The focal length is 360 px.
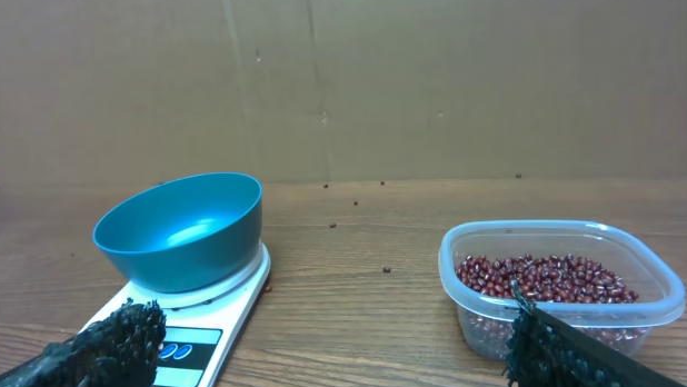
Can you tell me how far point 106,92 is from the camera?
0.67 meters

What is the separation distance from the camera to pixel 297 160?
25.68 inches

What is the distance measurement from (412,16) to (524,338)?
1.705 ft

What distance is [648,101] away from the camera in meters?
0.50

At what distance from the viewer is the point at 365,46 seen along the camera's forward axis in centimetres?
55.0

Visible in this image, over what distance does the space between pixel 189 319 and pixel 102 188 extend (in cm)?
56.0

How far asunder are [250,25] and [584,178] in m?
0.57

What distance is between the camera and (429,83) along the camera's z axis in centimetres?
55.4

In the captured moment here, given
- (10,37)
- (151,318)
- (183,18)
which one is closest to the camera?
(151,318)

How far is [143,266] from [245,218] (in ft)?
0.31

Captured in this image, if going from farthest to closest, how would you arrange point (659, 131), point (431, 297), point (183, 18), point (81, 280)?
point (183, 18) → point (659, 131) → point (81, 280) → point (431, 297)

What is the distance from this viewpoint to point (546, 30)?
1.616 ft

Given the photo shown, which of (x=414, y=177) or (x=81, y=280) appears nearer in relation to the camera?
(x=81, y=280)

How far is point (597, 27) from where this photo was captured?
479 mm

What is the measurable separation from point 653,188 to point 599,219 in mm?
133

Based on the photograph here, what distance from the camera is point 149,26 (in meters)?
0.60

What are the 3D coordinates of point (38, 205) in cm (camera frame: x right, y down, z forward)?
(-60.1, 2.3, 70.0)

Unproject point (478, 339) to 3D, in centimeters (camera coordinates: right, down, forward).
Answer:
(10.5, 11.4, 28.1)

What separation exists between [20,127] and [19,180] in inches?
5.61

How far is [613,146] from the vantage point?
53.7 cm

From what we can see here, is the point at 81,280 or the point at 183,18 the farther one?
the point at 183,18

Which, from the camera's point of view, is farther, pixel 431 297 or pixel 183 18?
pixel 183 18

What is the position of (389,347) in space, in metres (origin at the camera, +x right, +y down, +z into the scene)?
(0.040, 0.133, 0.311)
